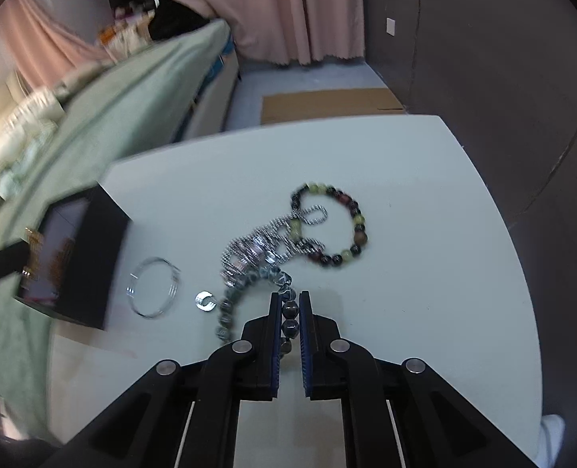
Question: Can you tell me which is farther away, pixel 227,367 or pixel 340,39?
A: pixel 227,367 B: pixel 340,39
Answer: B

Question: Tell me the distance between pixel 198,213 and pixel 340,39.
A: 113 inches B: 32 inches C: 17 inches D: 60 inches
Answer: D

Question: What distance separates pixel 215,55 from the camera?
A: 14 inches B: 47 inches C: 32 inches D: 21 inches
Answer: C

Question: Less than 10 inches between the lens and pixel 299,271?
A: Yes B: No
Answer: A

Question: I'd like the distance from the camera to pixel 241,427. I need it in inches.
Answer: 4 inches

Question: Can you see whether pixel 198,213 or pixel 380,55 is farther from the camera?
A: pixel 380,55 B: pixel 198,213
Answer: A

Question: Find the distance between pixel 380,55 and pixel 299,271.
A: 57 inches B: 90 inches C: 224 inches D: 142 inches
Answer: A

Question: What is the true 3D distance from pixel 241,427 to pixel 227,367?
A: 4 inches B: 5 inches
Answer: A

